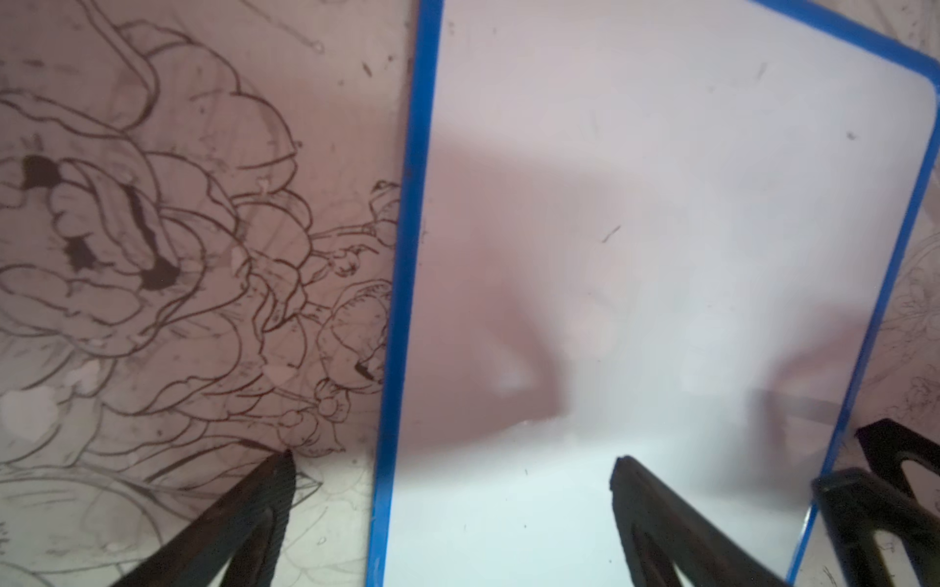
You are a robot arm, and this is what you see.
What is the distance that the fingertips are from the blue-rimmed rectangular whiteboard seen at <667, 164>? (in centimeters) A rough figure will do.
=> 11 centimeters
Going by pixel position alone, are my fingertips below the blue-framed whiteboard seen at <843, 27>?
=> Yes
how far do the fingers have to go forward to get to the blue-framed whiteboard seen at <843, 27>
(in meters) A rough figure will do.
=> 0.08 meters
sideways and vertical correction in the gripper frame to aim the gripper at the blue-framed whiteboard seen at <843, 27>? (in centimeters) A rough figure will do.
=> Right 13 centimeters; up 11 centimeters
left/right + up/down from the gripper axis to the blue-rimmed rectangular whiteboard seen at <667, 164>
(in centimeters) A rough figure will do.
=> Right 7 centimeters; up 7 centimeters
